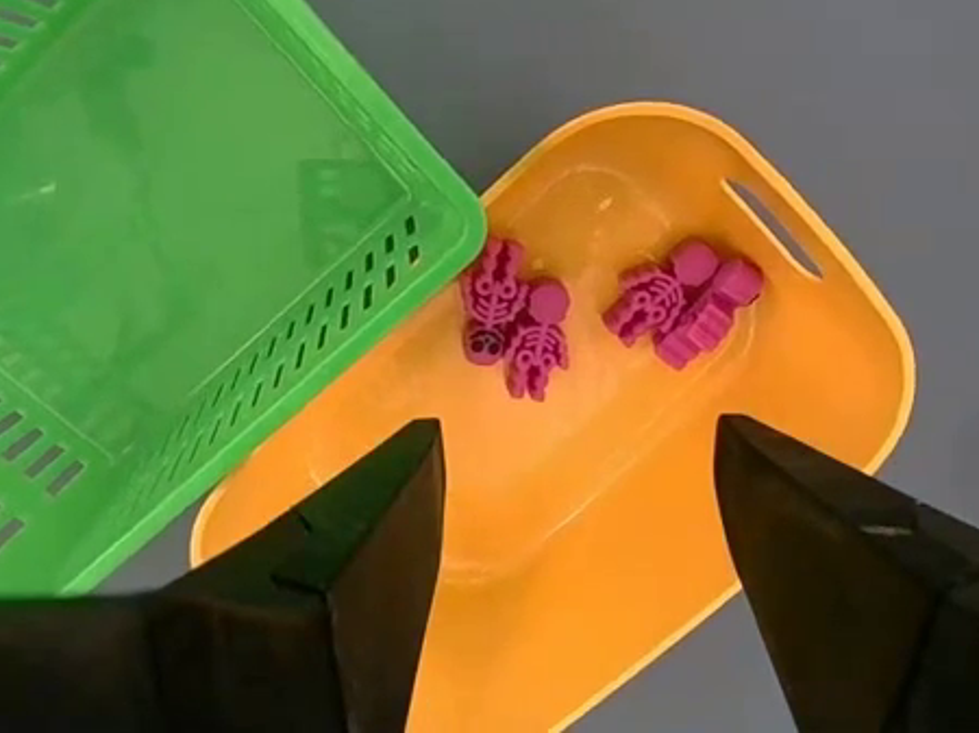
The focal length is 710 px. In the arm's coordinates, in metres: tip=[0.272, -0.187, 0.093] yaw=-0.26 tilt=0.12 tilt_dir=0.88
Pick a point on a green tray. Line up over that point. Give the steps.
Green tray: pixel (144, 212)
Spot straight below the gripper: (532, 327)
Gap right in the picture ≈ -0.103 m
Gap up in the picture ≈ 0.030 m
Picture right, in the arm's axes = (cos(yaw), sin(yaw)) = (cos(-0.26), sin(-0.26)) = (0.966, -0.257)
Picture up, in the arm's axes = (-sin(yaw), cos(yaw)) = (0.257, 0.966)
Move = gap right * picture right + gap up * picture up = -0.103 * (0.966, -0.257) + 0.030 * (0.257, 0.966) = (-0.092, 0.055) m
Goal = tip + move = (0.272, -0.187) + (-0.092, 0.055) = (0.180, -0.132) m
Distance to move = sqrt((-0.092)^2 + 0.055^2) = 0.107 m
Lined up already (within 0.02 m)? 0.107 >= 0.02, so no
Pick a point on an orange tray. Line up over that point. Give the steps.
Orange tray: pixel (588, 573)
Spot straight below the gripper: (532, 327)
Gap right in the picture ≈ 0.016 m
Gap up in the picture ≈ -0.070 m
Picture right, in the arm's axes = (cos(yaw), sin(yaw)) = (cos(-0.26), sin(-0.26)) = (0.966, -0.257)
Picture up, in the arm's axes = (-sin(yaw), cos(yaw)) = (0.257, 0.966)
Move = gap right * picture right + gap up * picture up = 0.016 * (0.966, -0.257) + (-0.070) * (0.257, 0.966) = (-0.003, -0.072) m
Goal = tip + move = (0.272, -0.187) + (-0.003, -0.072) = (0.269, -0.259) m
Distance to move = sqrt((-0.003)^2 + (-0.072)^2) = 0.072 m
Lined up already (within 0.02 m)? 0.072 >= 0.02, so no
